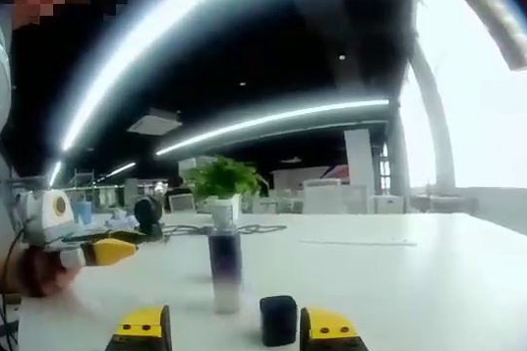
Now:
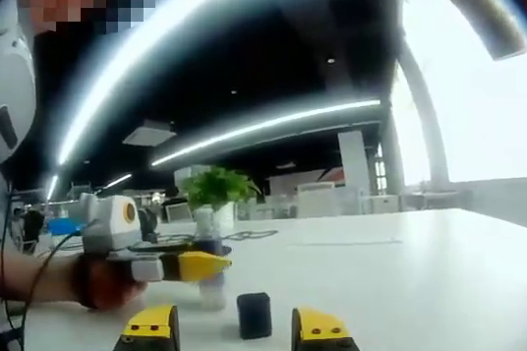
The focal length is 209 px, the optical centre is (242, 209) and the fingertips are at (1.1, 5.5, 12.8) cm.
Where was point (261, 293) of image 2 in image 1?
[283, 296]
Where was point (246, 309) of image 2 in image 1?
[270, 314]
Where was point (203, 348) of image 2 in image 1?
out of view
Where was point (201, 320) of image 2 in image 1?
[213, 323]
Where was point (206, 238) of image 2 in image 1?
[225, 233]
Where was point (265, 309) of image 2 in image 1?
[292, 314]
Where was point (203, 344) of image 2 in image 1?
[213, 348]
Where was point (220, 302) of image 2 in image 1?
[235, 304]
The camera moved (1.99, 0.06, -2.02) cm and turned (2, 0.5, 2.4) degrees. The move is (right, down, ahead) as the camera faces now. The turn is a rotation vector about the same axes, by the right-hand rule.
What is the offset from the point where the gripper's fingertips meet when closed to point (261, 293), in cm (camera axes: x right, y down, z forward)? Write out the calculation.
Same point in image 1: (283, 296)
Lens distortion: too large to triangulate
Estimated depth ≈ 18.0 cm
Right of the camera ≈ 1.7 cm
Down from the camera ≈ 7.7 cm
From the fingertips = (right, down, depth) - fingertips = (1.7, 7.7, 18.0) - (1.1, 5.5, 12.8) = (0.6, 2.2, 5.2) cm
Is that point where the fingertips would close? no
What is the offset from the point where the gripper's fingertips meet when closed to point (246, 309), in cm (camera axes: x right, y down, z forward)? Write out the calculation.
Same point in image 1: (270, 314)
Lens distortion: too large to triangulate
Estimated depth ≈ 16.6 cm
Right of the camera ≈ 0.3 cm
Down from the camera ≈ 8.6 cm
From the fingertips = (right, down, depth) - fingertips = (0.3, 8.6, 16.6) - (1.1, 5.5, 12.8) = (-0.8, 3.1, 3.8) cm
Is that point where the fingertips would close? no
